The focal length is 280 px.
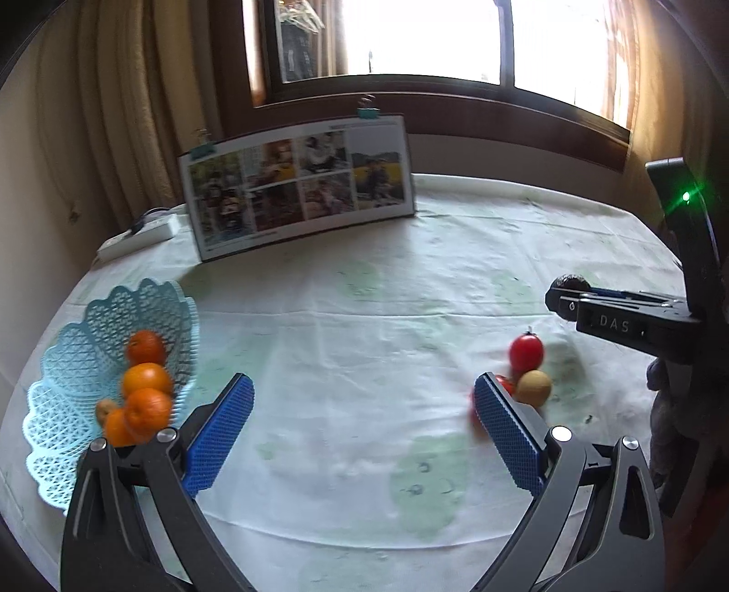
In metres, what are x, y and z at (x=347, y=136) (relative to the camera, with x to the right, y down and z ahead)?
(-0.018, -0.198, 0.304)

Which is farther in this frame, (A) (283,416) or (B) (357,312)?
(B) (357,312)

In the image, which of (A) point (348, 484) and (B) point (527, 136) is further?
(B) point (527, 136)

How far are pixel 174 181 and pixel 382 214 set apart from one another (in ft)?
2.01

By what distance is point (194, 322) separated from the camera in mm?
161

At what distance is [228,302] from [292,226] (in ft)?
0.42

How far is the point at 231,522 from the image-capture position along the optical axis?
0.11 metres

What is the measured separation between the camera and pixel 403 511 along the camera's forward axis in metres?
0.12

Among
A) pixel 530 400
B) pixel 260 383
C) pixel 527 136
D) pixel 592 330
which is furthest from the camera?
pixel 527 136

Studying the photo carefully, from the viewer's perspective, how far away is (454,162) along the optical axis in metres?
0.65

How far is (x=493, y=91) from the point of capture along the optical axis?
1.952ft

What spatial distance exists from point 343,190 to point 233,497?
33.1 cm

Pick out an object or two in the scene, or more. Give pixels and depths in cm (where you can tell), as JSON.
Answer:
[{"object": "white power strip", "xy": [137, 237], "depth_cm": 35.9}, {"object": "small brown fruit", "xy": [106, 410]}, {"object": "avocado", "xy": [572, 283], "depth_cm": 17.9}, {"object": "photo calendar", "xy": [296, 187], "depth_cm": 31.3}, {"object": "tan round fruit", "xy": [534, 388], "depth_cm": 14.8}, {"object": "red tomato", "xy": [526, 353], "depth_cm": 17.0}]

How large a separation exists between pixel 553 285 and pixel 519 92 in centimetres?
79.4

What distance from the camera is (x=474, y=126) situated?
0.59 metres

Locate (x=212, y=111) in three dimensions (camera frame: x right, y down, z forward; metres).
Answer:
(-0.416, -0.518, 0.566)

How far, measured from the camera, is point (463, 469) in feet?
0.44

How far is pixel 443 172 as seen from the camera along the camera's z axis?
0.67 m
